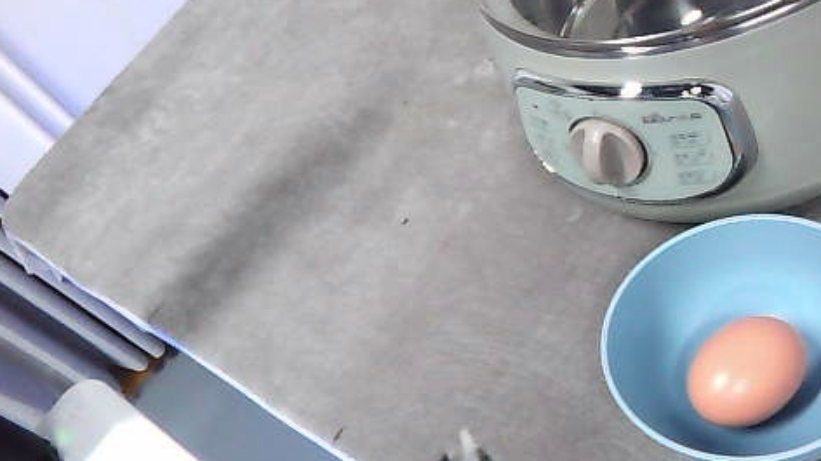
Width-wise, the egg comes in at 2.2 inches.
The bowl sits 14.4 inches from the camera.
